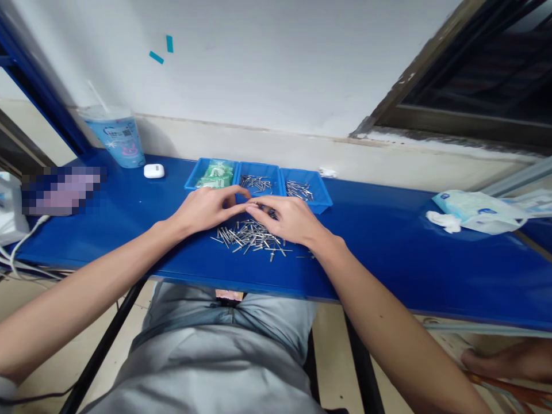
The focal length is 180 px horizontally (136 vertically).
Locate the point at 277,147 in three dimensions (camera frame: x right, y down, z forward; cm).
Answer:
(0.1, -20.0, 46.5)

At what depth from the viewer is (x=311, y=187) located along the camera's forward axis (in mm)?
470

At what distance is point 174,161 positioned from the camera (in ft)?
1.49

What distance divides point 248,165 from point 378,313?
0.41 metres

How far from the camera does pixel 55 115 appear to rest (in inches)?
12.54

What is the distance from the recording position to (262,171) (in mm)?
455

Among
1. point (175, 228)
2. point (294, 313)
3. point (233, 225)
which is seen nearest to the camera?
point (175, 228)

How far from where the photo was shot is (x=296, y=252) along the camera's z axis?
0.32m

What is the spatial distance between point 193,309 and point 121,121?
0.54 metres

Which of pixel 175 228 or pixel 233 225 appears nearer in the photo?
pixel 175 228

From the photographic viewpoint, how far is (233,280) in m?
0.28

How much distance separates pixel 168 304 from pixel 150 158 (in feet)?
1.60

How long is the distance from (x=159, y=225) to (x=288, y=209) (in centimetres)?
19.5

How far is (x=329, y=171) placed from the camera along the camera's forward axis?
1.778 ft

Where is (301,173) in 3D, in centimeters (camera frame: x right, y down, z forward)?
(5.9, -10.8, 46.4)

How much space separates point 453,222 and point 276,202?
433 mm

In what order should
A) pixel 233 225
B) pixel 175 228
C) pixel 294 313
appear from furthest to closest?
pixel 294 313 > pixel 233 225 > pixel 175 228

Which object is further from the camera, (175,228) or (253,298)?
(253,298)

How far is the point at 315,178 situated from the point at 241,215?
0.23 m

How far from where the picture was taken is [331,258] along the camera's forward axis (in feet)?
0.90

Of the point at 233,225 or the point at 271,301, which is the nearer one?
the point at 233,225

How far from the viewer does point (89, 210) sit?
12.31 inches

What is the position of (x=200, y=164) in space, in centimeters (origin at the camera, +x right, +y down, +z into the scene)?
(-17.0, -12.6, 38.1)
